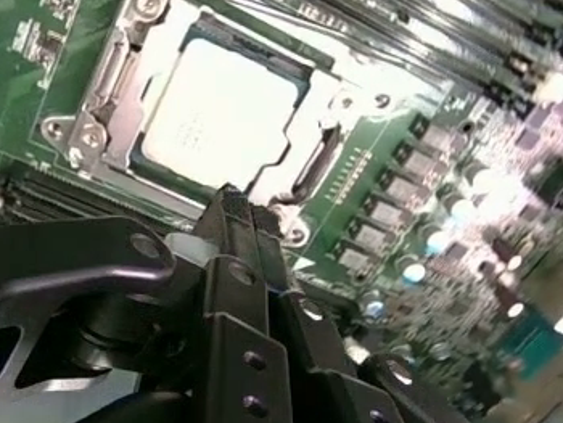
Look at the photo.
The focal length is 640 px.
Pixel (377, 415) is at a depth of 0.095 m.
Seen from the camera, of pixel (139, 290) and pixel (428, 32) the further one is pixel (428, 32).
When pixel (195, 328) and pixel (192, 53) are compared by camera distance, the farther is pixel (192, 53).
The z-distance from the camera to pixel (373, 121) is 0.224 m.
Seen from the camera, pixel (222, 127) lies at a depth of 0.210 m.
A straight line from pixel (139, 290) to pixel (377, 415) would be 0.042 m long.
